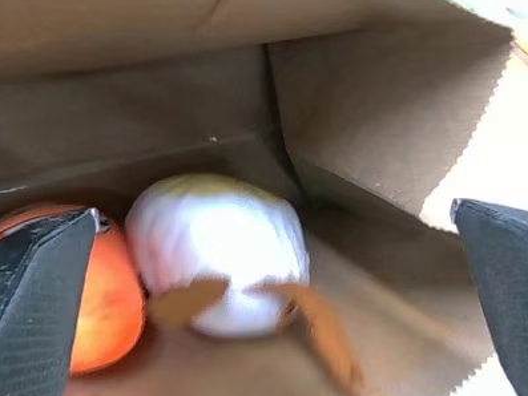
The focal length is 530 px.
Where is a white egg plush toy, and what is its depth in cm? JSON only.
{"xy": [196, 226], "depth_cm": 20.1}
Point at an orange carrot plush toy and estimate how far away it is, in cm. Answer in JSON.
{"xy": [109, 324], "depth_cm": 18.6}
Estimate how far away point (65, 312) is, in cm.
8.4
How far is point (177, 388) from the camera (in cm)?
18.7
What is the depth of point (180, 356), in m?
0.198
